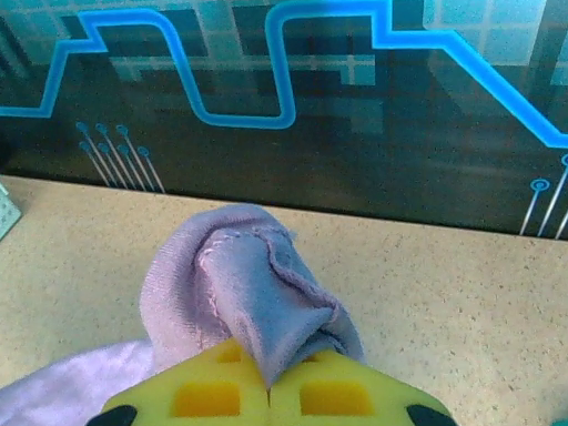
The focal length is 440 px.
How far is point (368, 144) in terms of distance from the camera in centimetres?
48.9

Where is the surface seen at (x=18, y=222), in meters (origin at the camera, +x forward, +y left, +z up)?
(0.689, 0.436, -0.016)

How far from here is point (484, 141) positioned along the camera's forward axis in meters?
0.443

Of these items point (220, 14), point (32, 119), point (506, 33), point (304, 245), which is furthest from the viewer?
point (32, 119)

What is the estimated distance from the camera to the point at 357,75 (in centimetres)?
42.5

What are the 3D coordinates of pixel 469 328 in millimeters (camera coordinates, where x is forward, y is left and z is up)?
(470, -196, -122)

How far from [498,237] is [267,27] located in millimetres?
363

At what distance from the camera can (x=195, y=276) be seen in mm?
97

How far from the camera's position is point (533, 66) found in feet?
1.214

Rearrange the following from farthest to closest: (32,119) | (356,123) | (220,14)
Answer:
1. (32,119)
2. (356,123)
3. (220,14)

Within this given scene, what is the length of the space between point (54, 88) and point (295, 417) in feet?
2.048

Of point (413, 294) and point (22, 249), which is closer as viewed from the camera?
point (413, 294)

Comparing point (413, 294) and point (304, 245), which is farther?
point (304, 245)

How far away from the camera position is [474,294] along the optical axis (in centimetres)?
49.3

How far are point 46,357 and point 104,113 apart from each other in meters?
0.323

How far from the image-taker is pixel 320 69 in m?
0.431

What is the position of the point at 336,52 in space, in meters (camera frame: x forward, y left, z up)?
(0.412, -0.050, 0.153)

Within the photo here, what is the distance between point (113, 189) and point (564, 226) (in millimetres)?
630

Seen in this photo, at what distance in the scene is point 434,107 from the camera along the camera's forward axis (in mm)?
428

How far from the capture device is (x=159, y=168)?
0.634 metres

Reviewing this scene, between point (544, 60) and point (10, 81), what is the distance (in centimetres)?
63.9

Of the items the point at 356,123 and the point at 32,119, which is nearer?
the point at 356,123

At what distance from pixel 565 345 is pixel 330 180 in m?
0.300
